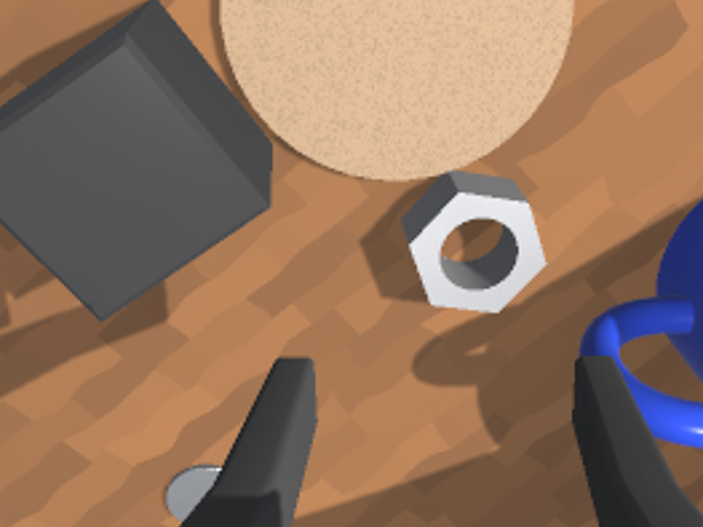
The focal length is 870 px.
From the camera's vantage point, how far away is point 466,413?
0.867ft

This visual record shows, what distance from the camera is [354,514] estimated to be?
278mm

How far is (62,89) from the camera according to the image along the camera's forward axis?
168 mm

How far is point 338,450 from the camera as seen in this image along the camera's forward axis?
26.6 cm

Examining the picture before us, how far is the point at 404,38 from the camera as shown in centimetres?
20.8

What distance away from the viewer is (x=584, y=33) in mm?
214

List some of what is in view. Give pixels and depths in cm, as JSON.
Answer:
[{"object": "coaster", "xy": [396, 1], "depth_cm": 20.4}, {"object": "block", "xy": [121, 161], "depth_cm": 17.5}, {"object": "coin", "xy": [191, 488], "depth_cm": 26.5}, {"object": "nut", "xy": [490, 268], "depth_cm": 23.3}]

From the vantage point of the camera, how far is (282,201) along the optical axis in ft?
0.75
